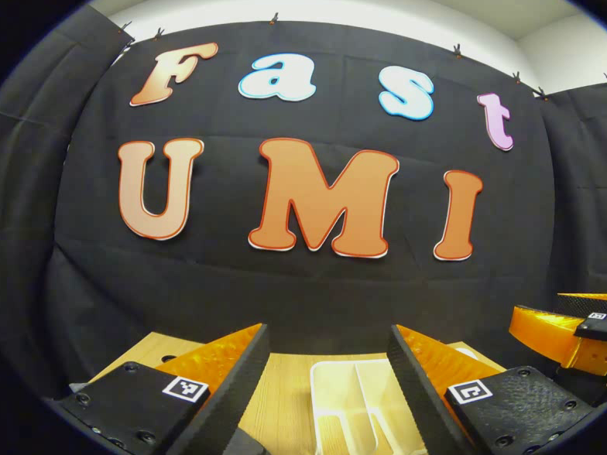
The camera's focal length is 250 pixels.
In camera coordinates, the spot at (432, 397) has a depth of fifty-seven millimetres.
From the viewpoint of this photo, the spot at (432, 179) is six hundred fourteen millimetres away.
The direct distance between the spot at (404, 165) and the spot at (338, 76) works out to three hundred forty-six millimetres.
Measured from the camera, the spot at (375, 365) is four hundred six millimetres away.
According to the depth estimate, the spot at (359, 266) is six hundred thirty-eight millimetres from the camera.
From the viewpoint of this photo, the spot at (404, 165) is six hundred four millimetres away.
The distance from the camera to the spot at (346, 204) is five hundred ninety-six millimetres.
